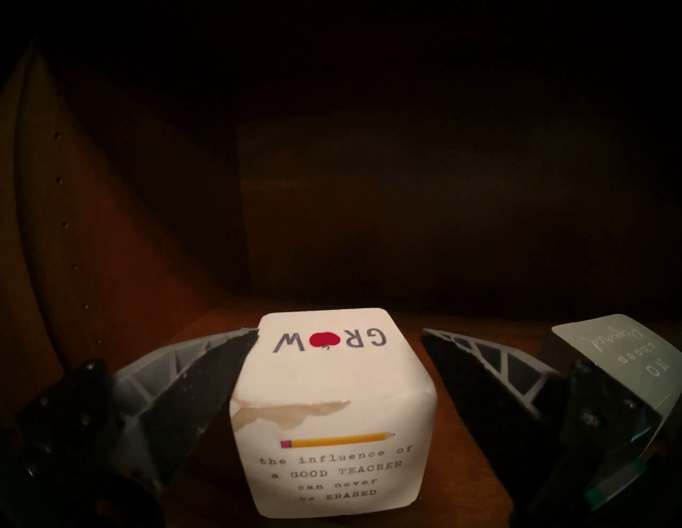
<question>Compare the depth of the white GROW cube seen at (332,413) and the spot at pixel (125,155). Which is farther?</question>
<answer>The spot at pixel (125,155) is the more distant one.</answer>
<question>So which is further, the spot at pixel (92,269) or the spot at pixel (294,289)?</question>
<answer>It's the spot at pixel (294,289).</answer>
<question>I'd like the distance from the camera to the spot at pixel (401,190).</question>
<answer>32 cm, roughly.</answer>
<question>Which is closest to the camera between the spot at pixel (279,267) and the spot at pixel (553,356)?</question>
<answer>The spot at pixel (553,356) is nearer the lens.</answer>
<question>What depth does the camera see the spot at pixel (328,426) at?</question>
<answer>Estimated at 9 cm.</answer>
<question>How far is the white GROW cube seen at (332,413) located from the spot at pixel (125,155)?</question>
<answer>Straight line: 25 cm.</answer>
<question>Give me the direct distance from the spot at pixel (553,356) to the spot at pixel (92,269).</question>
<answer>About 31 cm apart.</answer>
